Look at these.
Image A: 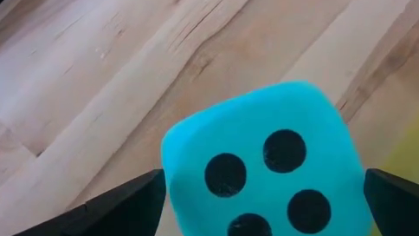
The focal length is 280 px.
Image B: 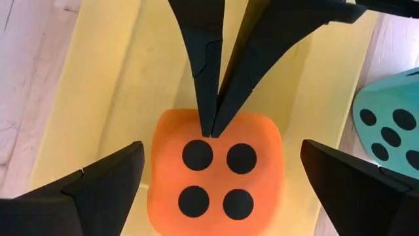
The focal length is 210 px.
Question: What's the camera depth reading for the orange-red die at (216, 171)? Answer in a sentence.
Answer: It's about 4.9 inches away.

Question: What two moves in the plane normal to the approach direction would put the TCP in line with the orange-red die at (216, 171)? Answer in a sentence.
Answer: 0.2 inches to the left and 0.7 inches down should do it.

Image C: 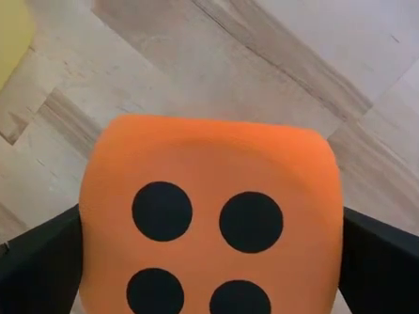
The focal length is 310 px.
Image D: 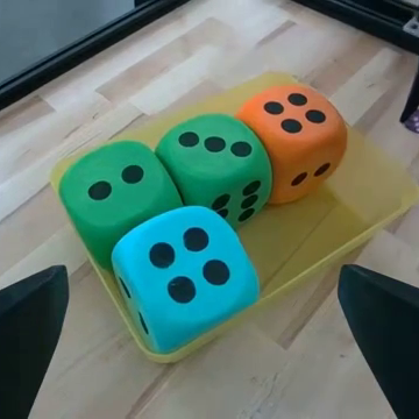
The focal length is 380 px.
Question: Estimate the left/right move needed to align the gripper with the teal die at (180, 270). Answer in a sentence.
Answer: I'd say 0.2 inches to the left.

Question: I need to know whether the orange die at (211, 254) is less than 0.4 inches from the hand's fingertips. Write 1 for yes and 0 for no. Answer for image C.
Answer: 0

